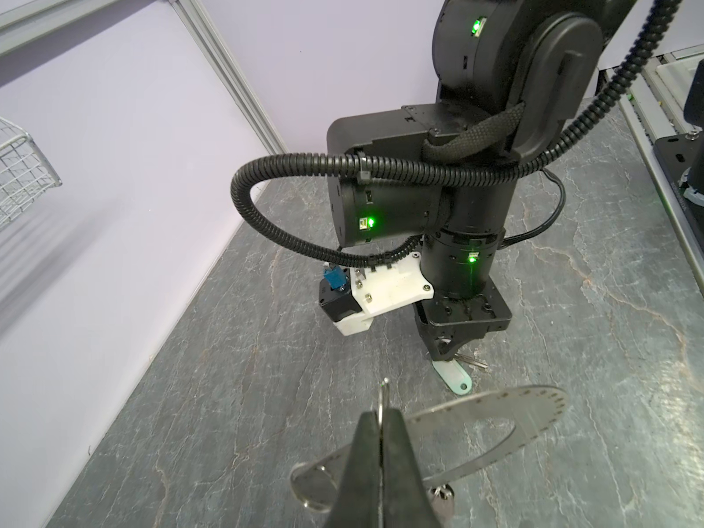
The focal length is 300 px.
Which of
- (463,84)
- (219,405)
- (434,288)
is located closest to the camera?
(463,84)

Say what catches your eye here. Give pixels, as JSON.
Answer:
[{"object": "keyring", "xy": [533, 407]}]

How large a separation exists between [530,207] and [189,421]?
0.526m

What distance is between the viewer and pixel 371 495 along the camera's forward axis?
0.209ft

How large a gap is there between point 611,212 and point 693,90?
12.7 cm

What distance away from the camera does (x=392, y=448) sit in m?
0.075

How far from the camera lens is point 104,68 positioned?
50.9 centimetres

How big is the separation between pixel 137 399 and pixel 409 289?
47.4 centimetres

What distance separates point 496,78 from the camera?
0.424 feet

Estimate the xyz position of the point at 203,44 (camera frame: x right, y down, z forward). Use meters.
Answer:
(-0.310, -0.434, 0.646)

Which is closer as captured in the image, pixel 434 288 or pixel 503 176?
pixel 503 176

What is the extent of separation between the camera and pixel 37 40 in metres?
0.442

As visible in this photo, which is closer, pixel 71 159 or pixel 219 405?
pixel 219 405

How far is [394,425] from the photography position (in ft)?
0.272

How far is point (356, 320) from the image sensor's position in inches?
10.03

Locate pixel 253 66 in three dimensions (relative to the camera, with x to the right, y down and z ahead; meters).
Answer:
(-0.216, -0.412, 0.674)

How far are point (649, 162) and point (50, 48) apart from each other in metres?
0.831

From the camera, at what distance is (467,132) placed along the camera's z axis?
0.468 ft
